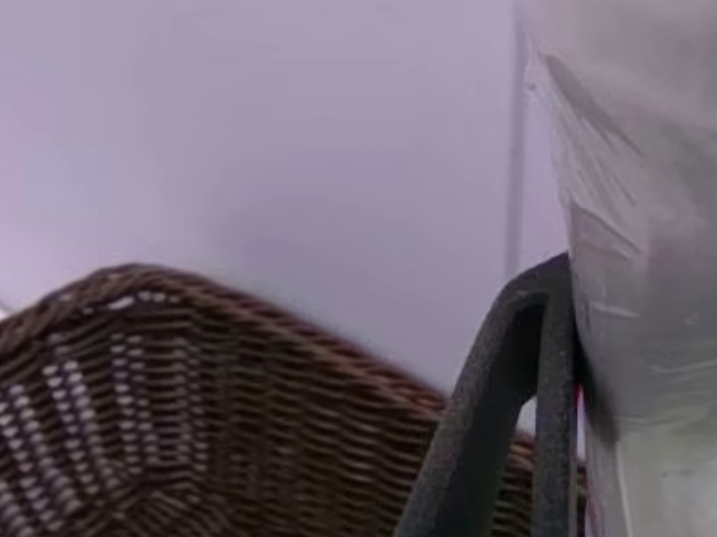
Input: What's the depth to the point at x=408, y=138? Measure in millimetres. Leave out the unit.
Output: 401
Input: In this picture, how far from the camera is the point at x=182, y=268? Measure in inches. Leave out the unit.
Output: 21.3
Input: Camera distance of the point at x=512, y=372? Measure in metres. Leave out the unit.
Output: 0.137
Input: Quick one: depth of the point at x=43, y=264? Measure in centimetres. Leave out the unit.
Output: 63.2
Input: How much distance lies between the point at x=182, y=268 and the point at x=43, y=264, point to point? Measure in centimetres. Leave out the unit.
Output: 11.8
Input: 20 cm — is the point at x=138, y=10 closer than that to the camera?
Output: no
